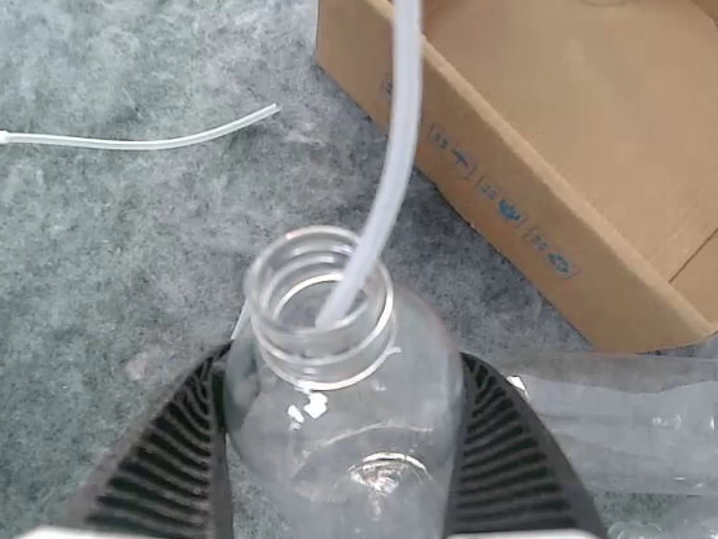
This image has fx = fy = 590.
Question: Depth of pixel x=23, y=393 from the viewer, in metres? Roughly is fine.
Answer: 0.19 m

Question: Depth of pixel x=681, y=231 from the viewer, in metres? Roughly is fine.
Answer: 0.23 m

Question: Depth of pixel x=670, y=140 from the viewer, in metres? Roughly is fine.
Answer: 0.24 m

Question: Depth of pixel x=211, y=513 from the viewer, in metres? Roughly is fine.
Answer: 0.09 m

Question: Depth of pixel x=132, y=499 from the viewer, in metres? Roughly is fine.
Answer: 0.09 m

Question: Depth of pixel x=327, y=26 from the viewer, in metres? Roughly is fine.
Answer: 0.20 m

